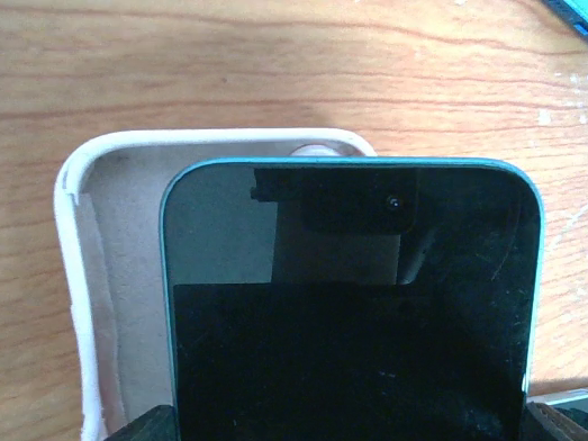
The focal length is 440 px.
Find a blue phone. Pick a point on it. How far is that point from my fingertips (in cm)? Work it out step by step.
Where the fingertips would meet: at (348, 432), depth ≈ 9.5 cm
Blue phone: at (352, 297), depth ≈ 8.5 cm
Forward = object depth - fingertip depth = 8.5 - 9.5 = -1.0 cm
Right of the fingertips ≈ 0.1 cm
Down from the fingertips ≈ -3.0 cm
Straight-line distance = sqrt(forward^2 + right^2 + down^2) = sqrt((-1.0)^2 + 0.1^2 + (-3.0)^2) = 3.2 cm
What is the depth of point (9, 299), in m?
0.086
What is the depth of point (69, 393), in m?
0.095
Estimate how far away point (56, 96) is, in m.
0.085
